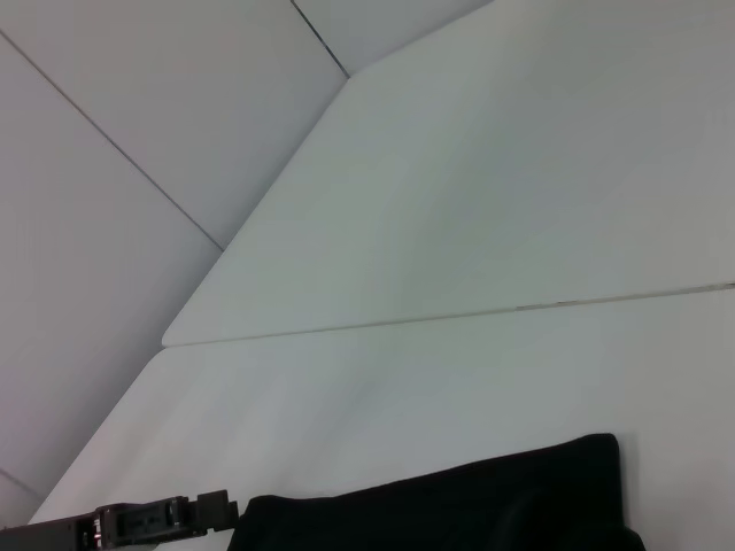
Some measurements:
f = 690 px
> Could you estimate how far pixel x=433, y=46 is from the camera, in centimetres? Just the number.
99.4
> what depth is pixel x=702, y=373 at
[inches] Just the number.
14.2
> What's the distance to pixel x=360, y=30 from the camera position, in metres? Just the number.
1.064
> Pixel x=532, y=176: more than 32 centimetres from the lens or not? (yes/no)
yes
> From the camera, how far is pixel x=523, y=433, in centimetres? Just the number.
40.6
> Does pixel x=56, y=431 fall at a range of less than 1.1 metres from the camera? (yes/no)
yes
